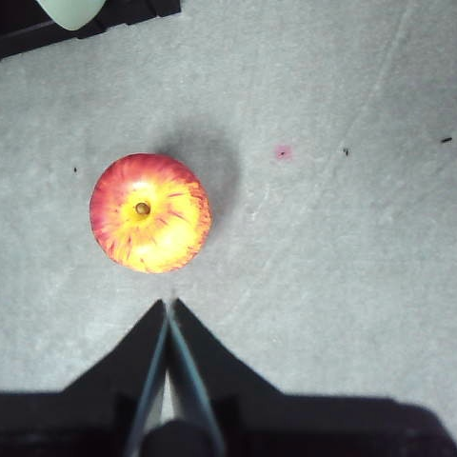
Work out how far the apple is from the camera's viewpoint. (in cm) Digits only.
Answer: 25.0
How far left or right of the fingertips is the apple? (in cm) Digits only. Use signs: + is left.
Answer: +1.1
